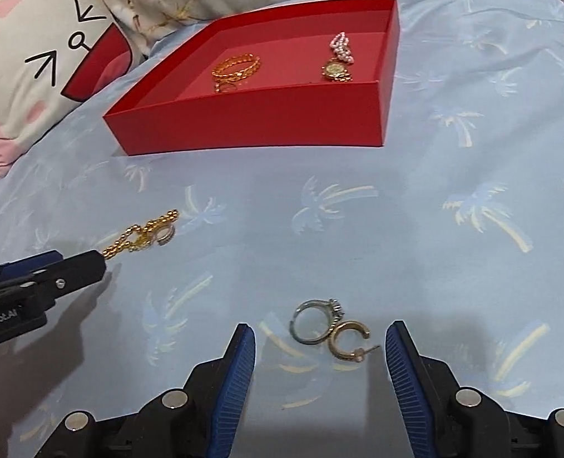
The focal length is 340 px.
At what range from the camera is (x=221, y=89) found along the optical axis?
0.35m

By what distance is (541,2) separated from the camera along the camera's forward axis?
0.29m

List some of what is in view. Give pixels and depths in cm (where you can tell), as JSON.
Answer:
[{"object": "pale blue palm-print bedspread", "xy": [513, 219], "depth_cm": 15.4}, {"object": "gold C-hoop earring", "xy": [346, 340]}]

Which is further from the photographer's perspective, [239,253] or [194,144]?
[194,144]

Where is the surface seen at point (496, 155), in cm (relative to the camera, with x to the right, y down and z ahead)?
(13.6, -4.9, 18.6)

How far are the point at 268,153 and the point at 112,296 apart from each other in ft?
0.47

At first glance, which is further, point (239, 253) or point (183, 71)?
point (183, 71)

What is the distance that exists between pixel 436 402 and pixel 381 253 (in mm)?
98

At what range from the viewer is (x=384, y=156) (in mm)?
212

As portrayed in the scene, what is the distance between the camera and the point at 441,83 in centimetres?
25.8

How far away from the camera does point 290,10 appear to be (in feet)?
1.22

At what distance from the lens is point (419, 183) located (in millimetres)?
188

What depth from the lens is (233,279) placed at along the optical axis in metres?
0.18

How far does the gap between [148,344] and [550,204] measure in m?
0.23

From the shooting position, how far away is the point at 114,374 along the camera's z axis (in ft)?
0.51

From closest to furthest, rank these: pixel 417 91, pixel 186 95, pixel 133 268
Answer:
pixel 133 268
pixel 417 91
pixel 186 95

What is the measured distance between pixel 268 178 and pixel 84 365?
164mm

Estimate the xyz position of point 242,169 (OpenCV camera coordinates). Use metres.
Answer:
(-0.028, -0.042, 0.239)
